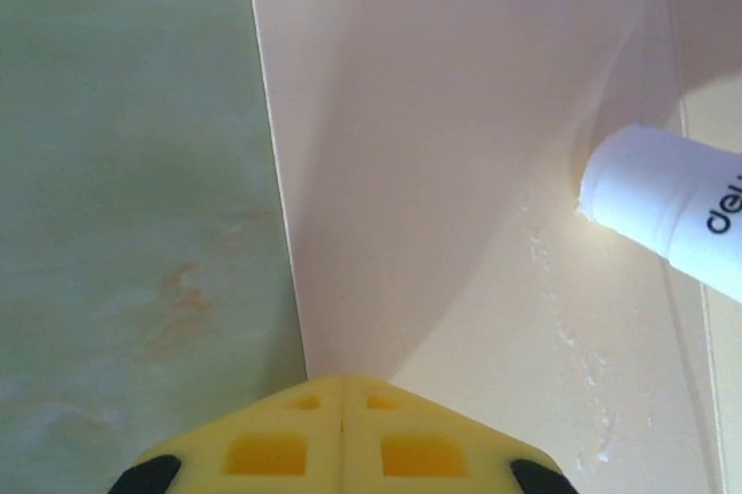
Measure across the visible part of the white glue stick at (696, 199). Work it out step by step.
Real size ≈ 2.2 cm
Endpoints: (666, 258), (722, 150)
Size in the image = √((722 - 666)² + (258 - 150)²) = 122 px
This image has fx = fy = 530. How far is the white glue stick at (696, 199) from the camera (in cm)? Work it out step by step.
Depth = focal length · real size / size in the image = 530 · 2.2 / 122 = 9.6 cm
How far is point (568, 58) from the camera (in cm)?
11.4
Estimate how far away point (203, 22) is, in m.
0.087
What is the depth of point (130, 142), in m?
0.082
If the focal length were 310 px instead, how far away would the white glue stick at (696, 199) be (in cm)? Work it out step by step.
Depth = focal length · real size / size in the image = 310 · 2.2 / 122 = 5.6 cm
